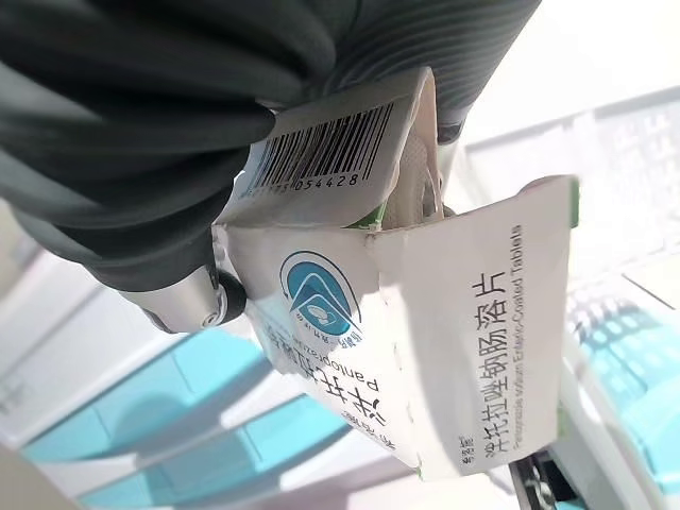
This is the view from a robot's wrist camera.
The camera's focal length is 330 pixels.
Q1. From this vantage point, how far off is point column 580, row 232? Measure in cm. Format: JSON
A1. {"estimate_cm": 25.3}

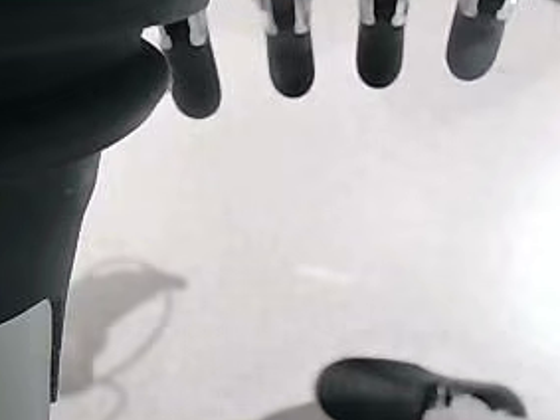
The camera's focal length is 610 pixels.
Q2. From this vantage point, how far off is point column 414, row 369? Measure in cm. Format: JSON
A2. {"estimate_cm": 61.2}

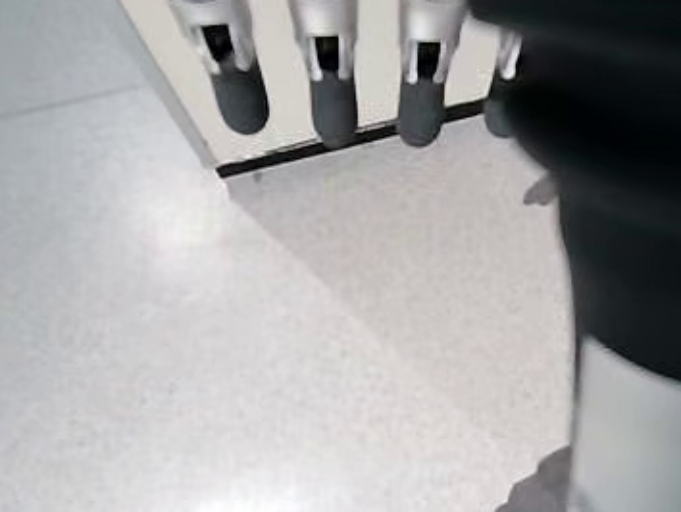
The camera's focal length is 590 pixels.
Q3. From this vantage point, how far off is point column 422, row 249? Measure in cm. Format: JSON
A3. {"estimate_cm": 62.7}

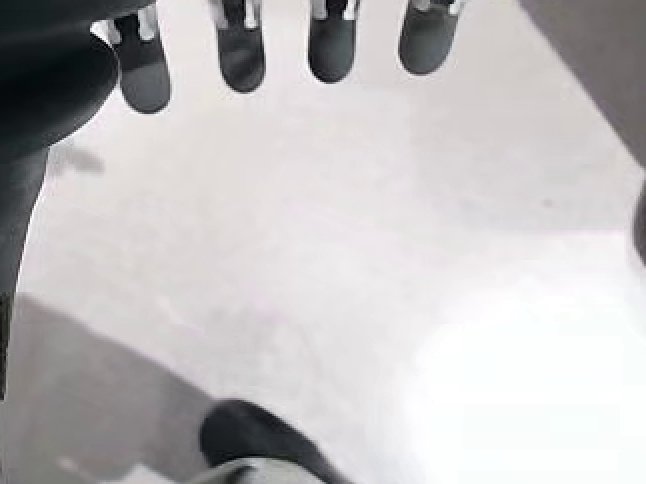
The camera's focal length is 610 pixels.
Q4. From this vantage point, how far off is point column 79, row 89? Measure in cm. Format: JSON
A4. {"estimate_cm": 5.9}

